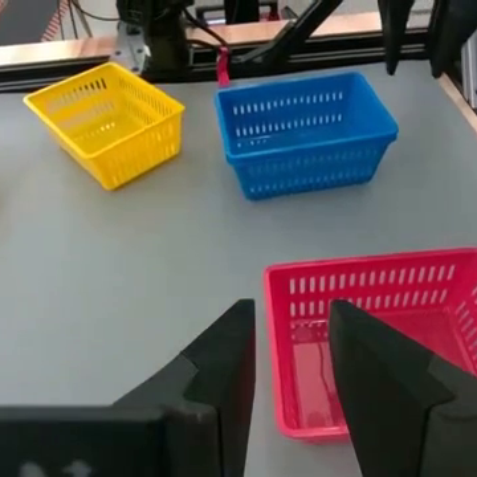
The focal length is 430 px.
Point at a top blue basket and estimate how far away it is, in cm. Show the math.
Pixel: (308, 126)
Edge pixels: (224, 147), (394, 119)
Span in the image = √((394 − 224)² + (147 − 119)²) = 172 px
Actual span ≈ 17.1 cm
Distance from the camera = focal length × actual span / span in the image = 430 × 17.1 / 172 = 42.8 cm
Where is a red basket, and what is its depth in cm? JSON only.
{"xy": [433, 292], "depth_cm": 30.8}
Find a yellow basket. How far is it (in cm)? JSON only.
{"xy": [110, 117], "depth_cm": 51.7}
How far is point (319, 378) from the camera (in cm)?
29.3
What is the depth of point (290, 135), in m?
0.464
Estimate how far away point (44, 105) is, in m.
0.470
